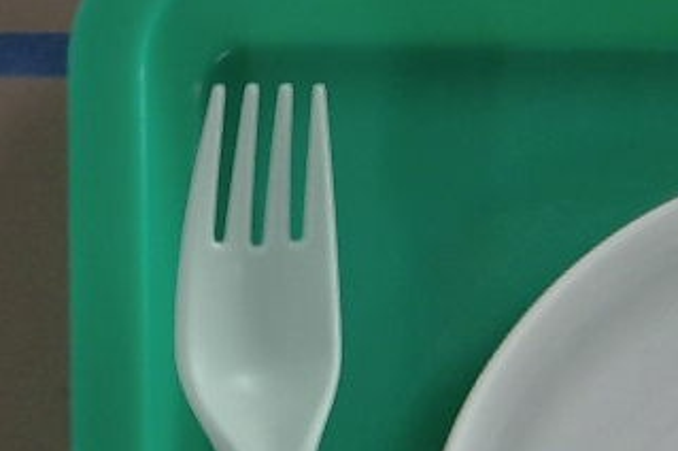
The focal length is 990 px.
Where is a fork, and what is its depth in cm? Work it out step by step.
Location: (256, 309)
Edge pixels: (196, 413), (328, 413)
Size in pixels = 328 - 196 = 132 px
Physical size ~ 2.0 cm
Distance from the camera = focal length * physical size / size in pixels = 990 * 2.0 / 132 = 15.0 cm
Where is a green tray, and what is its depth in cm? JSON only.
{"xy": [545, 58], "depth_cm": 21.1}
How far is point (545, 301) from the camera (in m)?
0.191
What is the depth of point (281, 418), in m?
0.149
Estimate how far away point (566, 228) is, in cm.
20.9
